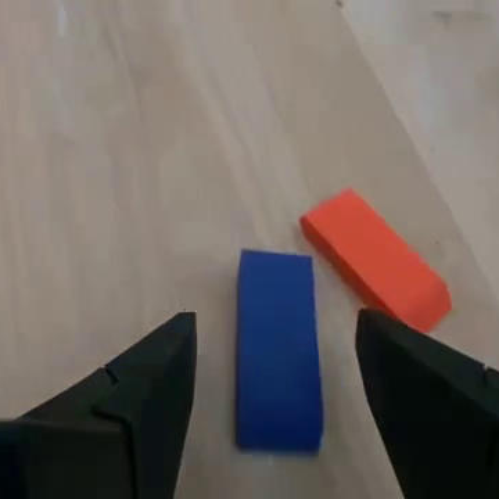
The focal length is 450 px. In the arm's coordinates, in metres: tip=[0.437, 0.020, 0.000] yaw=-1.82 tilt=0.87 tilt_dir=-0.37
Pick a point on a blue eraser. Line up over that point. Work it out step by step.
Blue eraser: pixel (279, 345)
Where the gripper would land: (272, 332)
Error right in the image: about 0.002 m
Error up in the image: about -0.003 m
Image right, in the arm's axes = (cos(yaw), sin(yaw)) = (cos(-1.82), sin(-1.82)) = (-0.247, -0.969)
Image up, in the arm's axes = (-sin(yaw), cos(yaw)) = (0.969, -0.247)
Move = error right * image right + error up * image up = 0.002 * (-0.247, -0.969) + (-0.003) * (0.969, -0.247) = (-0.003, -0.001) m
New position = tip + move = (0.437, 0.020) + (-0.003, -0.001) = (0.434, 0.019) m
Distance to move = sqrt((-0.003)^2 + (-0.001)^2) = 0.003 m
Lined up to begin with (within 0.02 m)? 0.003 < 0.02, so yes
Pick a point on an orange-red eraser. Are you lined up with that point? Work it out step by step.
Orange-red eraser: pixel (376, 270)
Where the gripper would land: (272, 332)
Error right in the image: about 0.030 m
Error up in the image: about 0.019 m
Image right, in the arm's axes = (cos(yaw), sin(yaw)) = (cos(-1.82), sin(-1.82)) = (-0.247, -0.969)
Image up, in the arm's axes = (-sin(yaw), cos(yaw)) = (0.969, -0.247)
Move = error right * image right + error up * image up = 0.030 * (-0.247, -0.969) + 0.019 * (0.969, -0.247) = (0.011, -0.034) m
New position = tip + move = (0.437, 0.020) + (0.011, -0.034) = (0.448, -0.014) m
Distance to move = sqrt(0.011^2 + (-0.034)^2) = 0.036 m
Lined up (within 0.02 m)? 0.036 >= 0.02, so no
